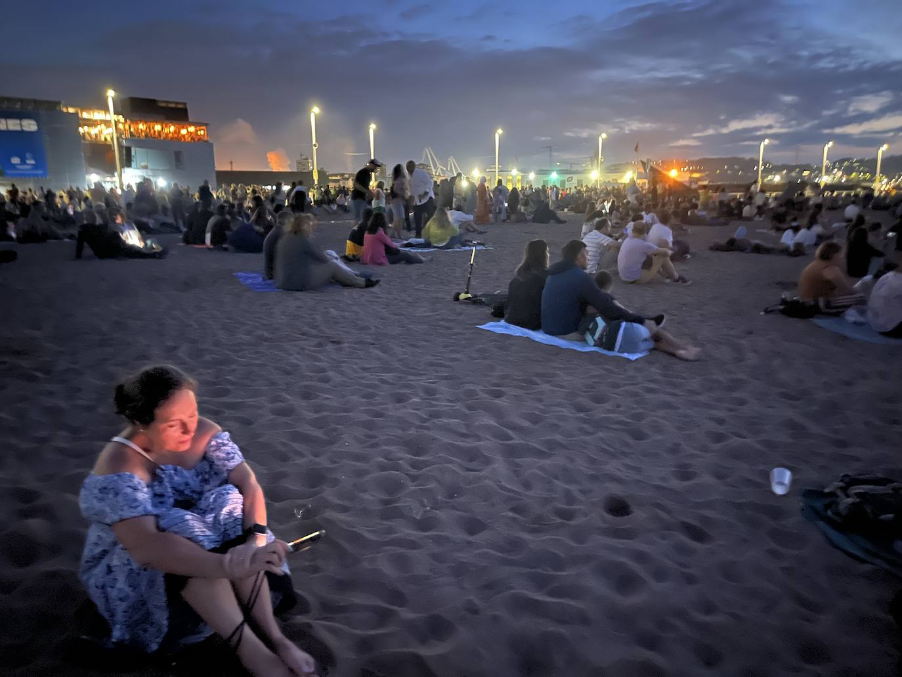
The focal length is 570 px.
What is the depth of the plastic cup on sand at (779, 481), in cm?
350.8
